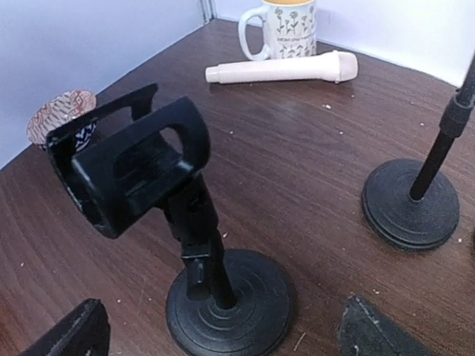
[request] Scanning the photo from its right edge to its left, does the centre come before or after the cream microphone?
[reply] After.
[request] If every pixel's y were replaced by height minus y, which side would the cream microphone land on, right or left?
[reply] Right.
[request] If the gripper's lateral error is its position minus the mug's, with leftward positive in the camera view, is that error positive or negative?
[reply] Positive.
